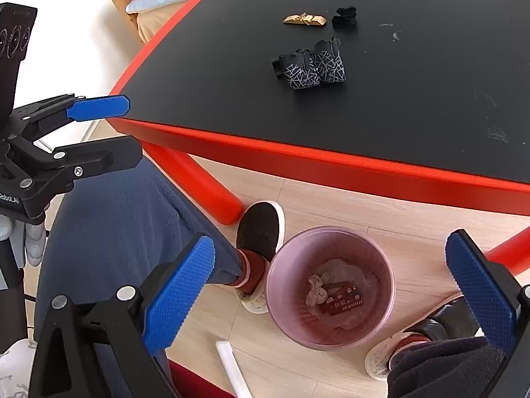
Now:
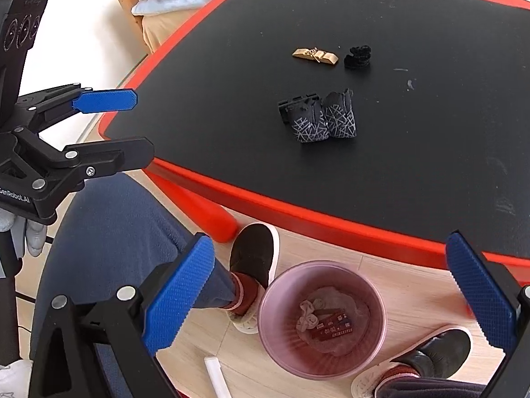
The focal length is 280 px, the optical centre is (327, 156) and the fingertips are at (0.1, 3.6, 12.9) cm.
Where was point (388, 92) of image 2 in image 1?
[374, 43]
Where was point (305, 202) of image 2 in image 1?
[301, 141]
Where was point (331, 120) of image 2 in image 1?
[320, 65]
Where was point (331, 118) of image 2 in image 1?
[321, 64]
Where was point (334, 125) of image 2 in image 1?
[323, 70]
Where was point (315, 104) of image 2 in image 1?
[304, 53]
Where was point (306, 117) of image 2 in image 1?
[297, 63]
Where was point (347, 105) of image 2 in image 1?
[335, 51]
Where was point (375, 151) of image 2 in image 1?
[365, 91]
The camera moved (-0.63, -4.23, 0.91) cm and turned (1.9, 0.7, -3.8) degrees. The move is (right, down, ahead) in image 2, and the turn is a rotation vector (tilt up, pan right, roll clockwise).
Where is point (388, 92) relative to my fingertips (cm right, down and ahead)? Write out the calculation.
Match in image 1: (374, 43)
Lens distortion: too large to triangulate
Depth: about 27.5 cm
Right of the camera: about 6.2 cm
Down from the camera: about -6.5 cm
Offset = (right, down, depth) - fingertips = (6.2, -6.5, 27.5) - (0.1, 3.6, 12.9) = (6.1, -10.1, 14.6) cm
Is that point where the fingertips would close? no
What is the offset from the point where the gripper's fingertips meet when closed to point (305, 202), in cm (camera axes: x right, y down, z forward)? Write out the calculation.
Match in image 1: (301, 141)
Lens distortion: small
With the camera's turn undone = (301, 141) rotated by (-1.9, -0.7, 3.8) degrees = (298, 148)
Shift in y = 148 - 202 = -54 px
Pixels from centre = 148 - 156 = -8 px
Depth = (focal length * move down - pixels from centre * move ahead) / shift = (280 * (-4.23) - (-8) * 0.91) / (-54) = (-1184.4 - (-7.28)) / (-54) = -1177.12 / (-54) = 21.8 cm
Right of the camera = (x - centre x) * depth / focal length = (305 - 327) * 21.8 / 280 = -1.7 cm
Down from the camera = (y - centre y) * depth / focal length = (202 - 156) * 21.8 / 280 = 3.6 cm
Offset = (right, down, depth) - fingertips = (-1.7, 3.6, 21.8) - (0.1, 3.6, 12.9) = (-1.8, 0.0, 8.9) cm
Is that point where the fingertips would close? no
